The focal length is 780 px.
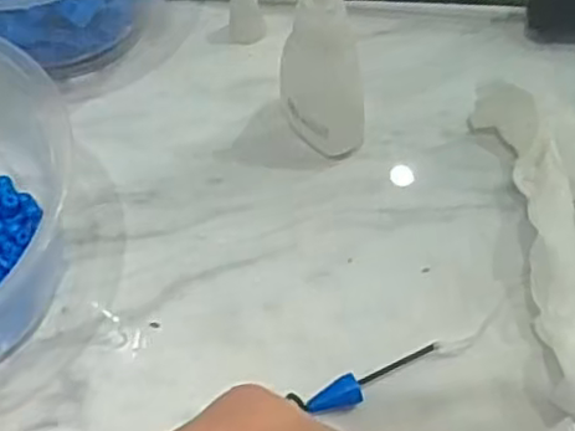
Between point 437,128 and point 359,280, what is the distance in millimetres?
68

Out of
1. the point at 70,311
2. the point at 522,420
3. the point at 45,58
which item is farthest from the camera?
the point at 45,58

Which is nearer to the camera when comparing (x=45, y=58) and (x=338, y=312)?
(x=338, y=312)

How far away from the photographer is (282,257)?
0.263m

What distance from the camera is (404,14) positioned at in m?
0.315

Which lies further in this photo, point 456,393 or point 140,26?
point 140,26

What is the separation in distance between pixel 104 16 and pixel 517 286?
0.174 metres

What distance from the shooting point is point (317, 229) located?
267 millimetres

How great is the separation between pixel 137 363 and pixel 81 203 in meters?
0.064

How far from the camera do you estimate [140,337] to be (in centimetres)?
25.3

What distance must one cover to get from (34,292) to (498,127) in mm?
171

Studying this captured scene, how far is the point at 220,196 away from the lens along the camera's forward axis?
0.276 meters

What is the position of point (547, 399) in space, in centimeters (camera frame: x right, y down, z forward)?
(7.9, 5.6, 23.5)

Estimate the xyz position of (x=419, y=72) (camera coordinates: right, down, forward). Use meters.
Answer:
(0.051, -0.055, 0.296)

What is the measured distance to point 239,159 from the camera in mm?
283

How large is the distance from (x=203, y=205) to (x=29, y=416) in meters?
0.088

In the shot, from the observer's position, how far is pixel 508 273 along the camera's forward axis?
257 mm

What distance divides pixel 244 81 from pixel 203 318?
0.321 ft

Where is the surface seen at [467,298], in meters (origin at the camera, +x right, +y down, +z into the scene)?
(0.059, 0.027, 0.254)

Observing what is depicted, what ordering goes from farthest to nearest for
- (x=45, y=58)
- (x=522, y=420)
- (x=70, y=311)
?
(x=45, y=58)
(x=70, y=311)
(x=522, y=420)

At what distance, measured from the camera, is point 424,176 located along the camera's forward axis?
276 mm

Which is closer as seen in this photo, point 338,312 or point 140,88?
point 338,312

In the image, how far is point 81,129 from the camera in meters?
0.293
